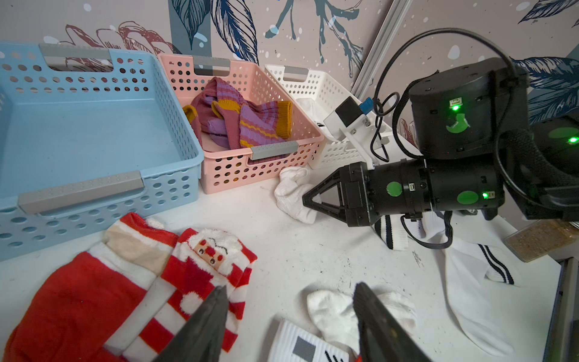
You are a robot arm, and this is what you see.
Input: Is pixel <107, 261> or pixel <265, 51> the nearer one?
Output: pixel <107, 261>
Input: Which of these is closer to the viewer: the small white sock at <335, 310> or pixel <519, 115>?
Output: pixel <519, 115>
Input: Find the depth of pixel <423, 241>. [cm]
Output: 33.5
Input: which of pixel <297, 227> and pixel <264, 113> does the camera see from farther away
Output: pixel <264, 113>
